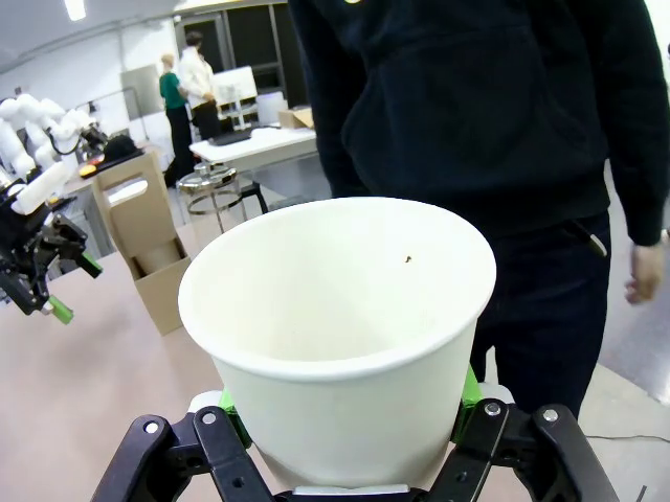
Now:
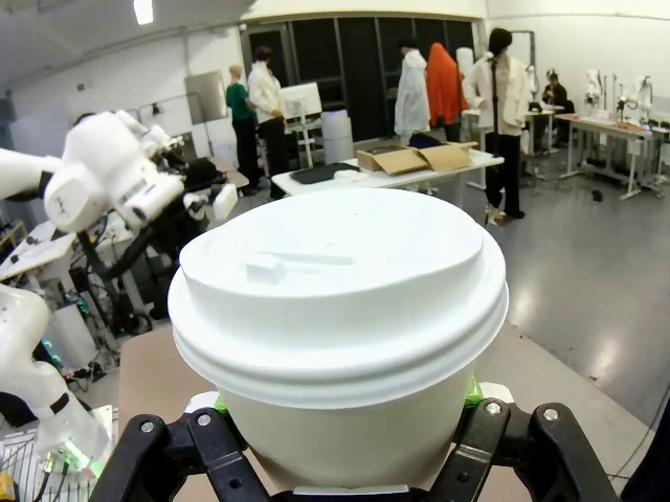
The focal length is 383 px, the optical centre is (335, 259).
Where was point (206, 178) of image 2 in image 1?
[124, 154]
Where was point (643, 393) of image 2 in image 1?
[617, 346]
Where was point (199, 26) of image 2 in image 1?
[133, 20]
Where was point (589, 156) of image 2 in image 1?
hidden
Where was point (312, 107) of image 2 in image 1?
[247, 91]
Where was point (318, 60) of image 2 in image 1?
[254, 47]
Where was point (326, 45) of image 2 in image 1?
[261, 31]
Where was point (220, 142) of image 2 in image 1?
[157, 136]
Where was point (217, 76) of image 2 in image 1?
[152, 70]
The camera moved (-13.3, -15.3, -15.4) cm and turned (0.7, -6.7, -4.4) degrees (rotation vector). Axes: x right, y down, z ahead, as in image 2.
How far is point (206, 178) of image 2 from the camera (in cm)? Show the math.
Same point in image 1: (124, 154)
Lens distortion: too large to triangulate
Depth by eye ~ 199.6 cm
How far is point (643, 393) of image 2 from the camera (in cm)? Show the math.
Same point in image 1: (617, 346)
Lens distortion: too large to triangulate
Depth by eye ~ 136.1 cm
